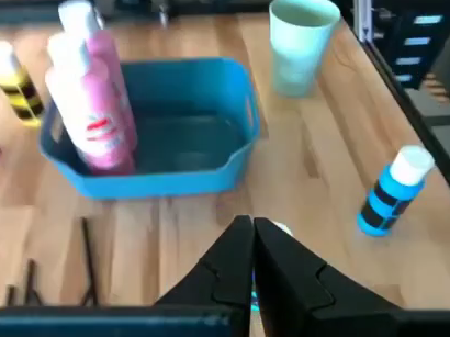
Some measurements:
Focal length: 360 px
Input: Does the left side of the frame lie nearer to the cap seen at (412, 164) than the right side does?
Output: no
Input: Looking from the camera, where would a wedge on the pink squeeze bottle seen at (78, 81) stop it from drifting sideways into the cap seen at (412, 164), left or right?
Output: right
